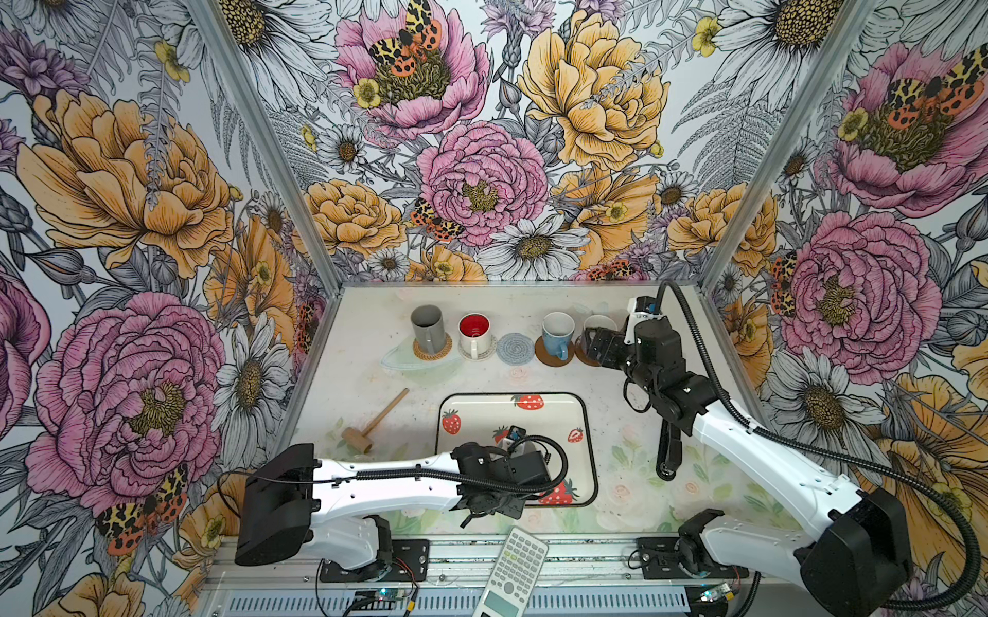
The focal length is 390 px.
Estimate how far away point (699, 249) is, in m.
1.199
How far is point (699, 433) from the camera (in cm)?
55.4
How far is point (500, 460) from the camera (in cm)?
59.6
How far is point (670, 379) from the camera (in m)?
0.612
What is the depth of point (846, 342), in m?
0.775
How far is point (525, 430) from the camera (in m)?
0.732
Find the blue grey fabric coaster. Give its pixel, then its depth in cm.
(514, 348), 107.9 cm
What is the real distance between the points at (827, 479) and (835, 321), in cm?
50.6
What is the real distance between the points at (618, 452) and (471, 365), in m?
0.427
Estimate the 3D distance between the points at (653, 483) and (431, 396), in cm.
55.4
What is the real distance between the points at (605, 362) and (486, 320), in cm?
40.3
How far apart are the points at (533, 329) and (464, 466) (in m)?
0.641
